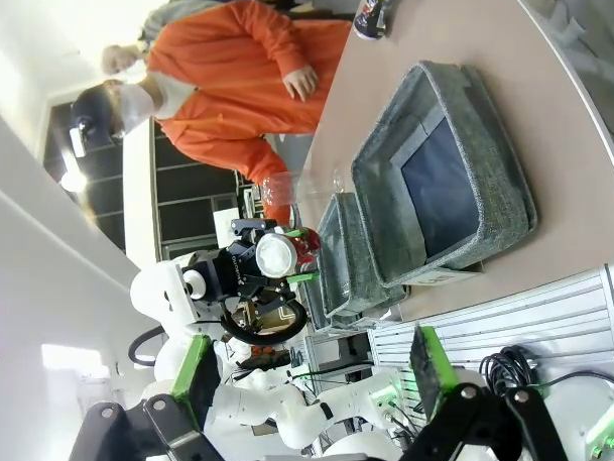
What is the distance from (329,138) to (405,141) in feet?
1.436

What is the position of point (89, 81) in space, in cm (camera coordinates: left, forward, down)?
(370.1, 511.5, -257.9)

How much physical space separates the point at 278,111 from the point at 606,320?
0.986m

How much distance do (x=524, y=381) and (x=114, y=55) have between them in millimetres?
2138

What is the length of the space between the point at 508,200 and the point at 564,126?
0.320 ft

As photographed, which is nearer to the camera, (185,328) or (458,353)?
(185,328)

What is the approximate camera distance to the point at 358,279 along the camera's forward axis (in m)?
0.635

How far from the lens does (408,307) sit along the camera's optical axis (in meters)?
0.674

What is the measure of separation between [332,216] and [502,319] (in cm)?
42.5

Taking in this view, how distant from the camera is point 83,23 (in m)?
3.704

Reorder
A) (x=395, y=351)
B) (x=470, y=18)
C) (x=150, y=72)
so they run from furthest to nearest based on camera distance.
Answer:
(x=395, y=351) > (x=150, y=72) > (x=470, y=18)

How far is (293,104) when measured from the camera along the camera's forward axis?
106.2cm

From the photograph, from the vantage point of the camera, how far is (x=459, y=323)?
2.391ft

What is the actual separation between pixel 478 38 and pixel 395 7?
21.3 cm

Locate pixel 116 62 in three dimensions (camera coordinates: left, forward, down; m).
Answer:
(1.009, 1.622, -0.904)

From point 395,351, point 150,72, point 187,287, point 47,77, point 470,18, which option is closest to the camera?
point 470,18

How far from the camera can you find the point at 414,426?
3.118 feet

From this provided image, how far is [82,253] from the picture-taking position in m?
3.149

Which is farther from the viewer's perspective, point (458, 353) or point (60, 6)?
point (60, 6)

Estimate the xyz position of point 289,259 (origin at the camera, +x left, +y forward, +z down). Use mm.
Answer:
(19, 411, 33)

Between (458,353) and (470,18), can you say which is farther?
(458,353)

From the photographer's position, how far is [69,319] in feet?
8.373

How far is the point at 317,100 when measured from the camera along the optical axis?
3.508 feet
